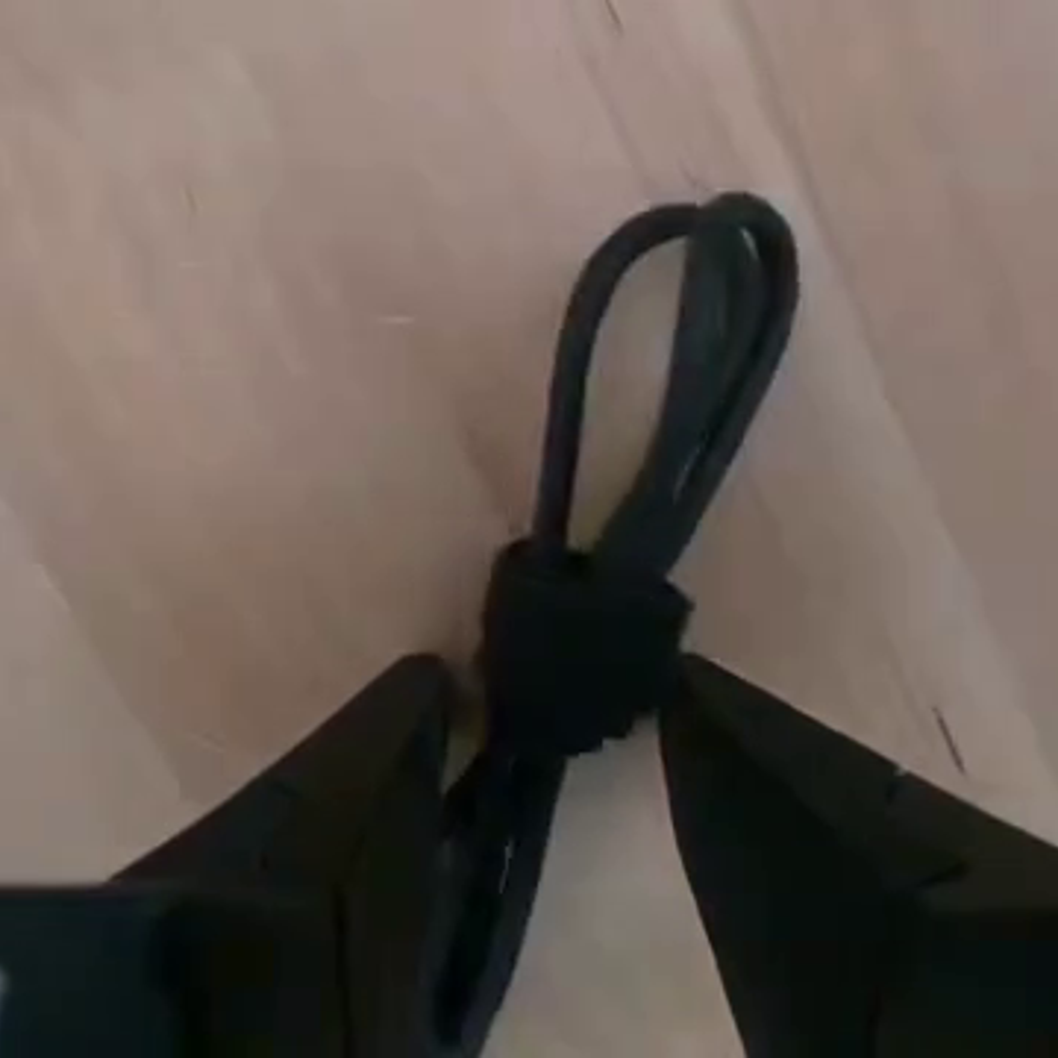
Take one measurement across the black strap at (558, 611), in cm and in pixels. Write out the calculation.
Real span ≈ 2.1 cm
Edge pixels: (492, 590), (677, 650)
Span in pixels = √((677 − 492)² + (650 − 590)²) = 194 px
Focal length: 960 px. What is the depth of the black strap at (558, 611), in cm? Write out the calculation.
Distance from the camera = focal length × real span ÷ span in pixels = 960 × 2.1 ÷ 194 = 10.4 cm
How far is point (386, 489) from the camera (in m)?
0.104
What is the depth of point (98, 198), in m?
0.097
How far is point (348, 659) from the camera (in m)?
0.106
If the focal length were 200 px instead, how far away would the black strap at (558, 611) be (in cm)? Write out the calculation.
Distance from the camera = focal length × real span ÷ span in pixels = 200 × 2.1 ÷ 194 = 2.2 cm
